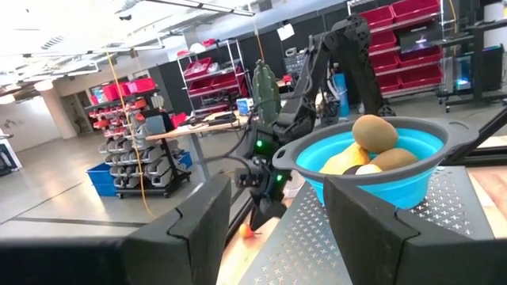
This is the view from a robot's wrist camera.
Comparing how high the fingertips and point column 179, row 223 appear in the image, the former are higher.
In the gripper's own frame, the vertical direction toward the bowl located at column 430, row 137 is down.
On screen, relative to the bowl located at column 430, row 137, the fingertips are lower.
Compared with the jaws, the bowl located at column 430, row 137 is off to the right.
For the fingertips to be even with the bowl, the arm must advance 219mm.
